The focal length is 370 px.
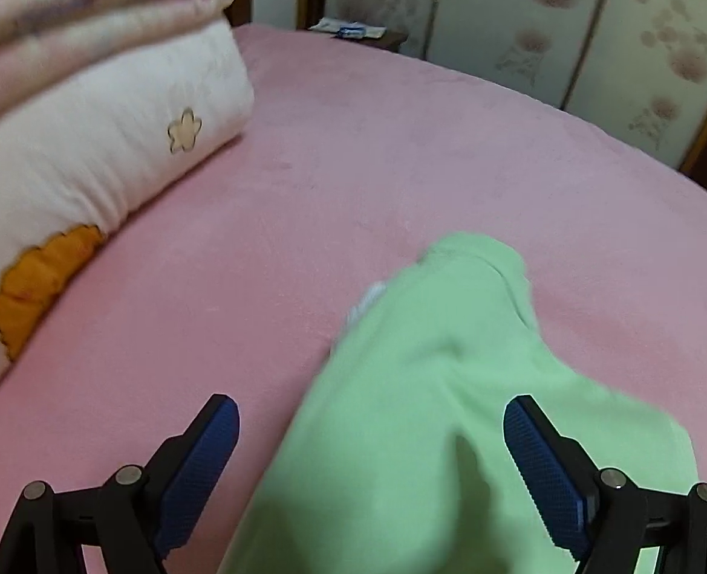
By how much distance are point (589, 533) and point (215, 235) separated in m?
0.463

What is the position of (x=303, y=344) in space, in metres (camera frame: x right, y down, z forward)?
(-0.049, 0.056, 0.358)

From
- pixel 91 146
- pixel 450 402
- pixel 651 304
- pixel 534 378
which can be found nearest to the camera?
pixel 450 402

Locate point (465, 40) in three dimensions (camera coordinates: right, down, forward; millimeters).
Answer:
(529, -1199, 1453)

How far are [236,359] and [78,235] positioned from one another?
0.239m

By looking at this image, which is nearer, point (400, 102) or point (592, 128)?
point (400, 102)

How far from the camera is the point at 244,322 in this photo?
0.367m

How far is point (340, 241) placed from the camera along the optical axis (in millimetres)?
459

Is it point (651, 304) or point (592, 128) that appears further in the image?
point (592, 128)

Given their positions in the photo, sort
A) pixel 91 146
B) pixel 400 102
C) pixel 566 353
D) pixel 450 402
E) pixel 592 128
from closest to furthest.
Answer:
pixel 450 402, pixel 91 146, pixel 566 353, pixel 400 102, pixel 592 128

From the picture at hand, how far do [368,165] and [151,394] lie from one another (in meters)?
0.460

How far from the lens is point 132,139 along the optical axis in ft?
1.177

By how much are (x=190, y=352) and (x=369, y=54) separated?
3.548 feet

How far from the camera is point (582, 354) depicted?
382 millimetres

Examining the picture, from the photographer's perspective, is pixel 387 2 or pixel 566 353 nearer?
pixel 566 353

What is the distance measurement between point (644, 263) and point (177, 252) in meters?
0.733

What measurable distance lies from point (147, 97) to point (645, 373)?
72.0cm

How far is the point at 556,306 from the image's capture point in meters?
0.428

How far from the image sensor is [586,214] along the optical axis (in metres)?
0.576

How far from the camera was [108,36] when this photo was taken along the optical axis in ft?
0.892

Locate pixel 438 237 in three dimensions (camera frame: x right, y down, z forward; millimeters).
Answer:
(114, -67, 486)

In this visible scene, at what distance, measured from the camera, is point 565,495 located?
0.065m

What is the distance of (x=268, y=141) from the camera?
0.608 meters
